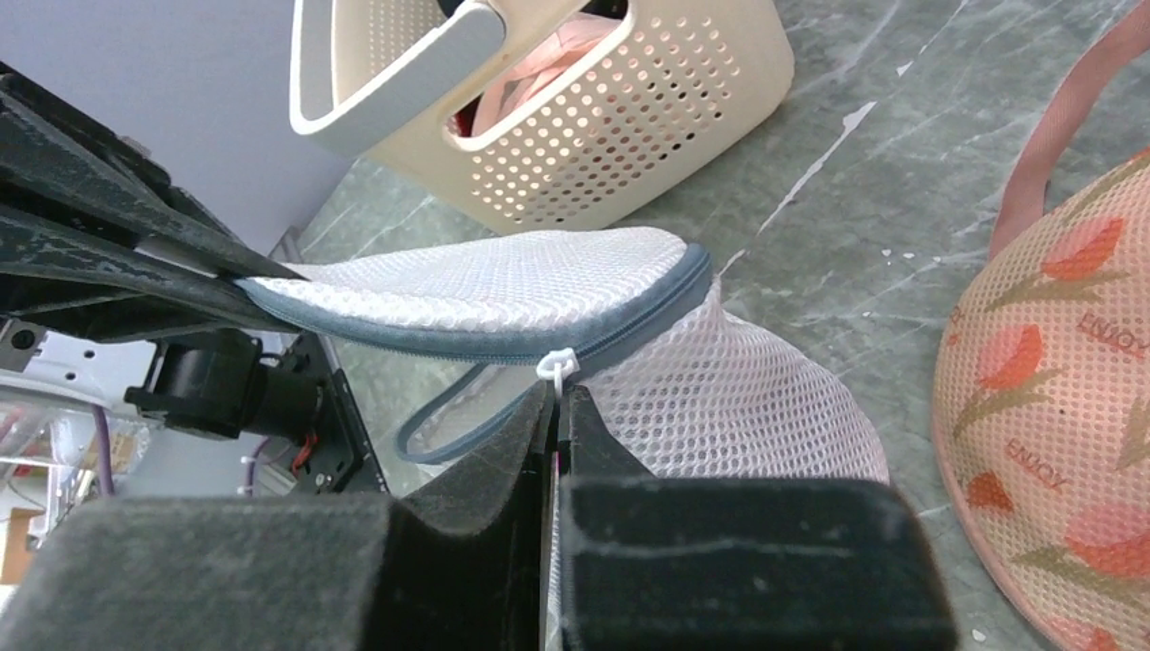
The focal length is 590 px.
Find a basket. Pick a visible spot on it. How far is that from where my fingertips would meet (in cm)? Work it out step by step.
Where the fingertips would meet: pixel (562, 396), depth ≈ 14.9 cm
Basket: pixel (681, 80), depth ≈ 32.8 cm
Ahead = object depth - fingertip depth = 32.8 - 14.9 = 17.9 cm
Right of the fingertips ≈ 5.9 cm
Down from the fingertips ≈ -15.4 cm
Straight-line distance = √(ahead² + right² + down²) = √(17.9² + 5.9² + (-15.4)²) = 24.3 cm
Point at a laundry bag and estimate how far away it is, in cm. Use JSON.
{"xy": [1043, 356], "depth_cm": 21.9}
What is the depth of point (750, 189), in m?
0.373
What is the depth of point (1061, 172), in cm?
27.6
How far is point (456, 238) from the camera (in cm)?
53.9
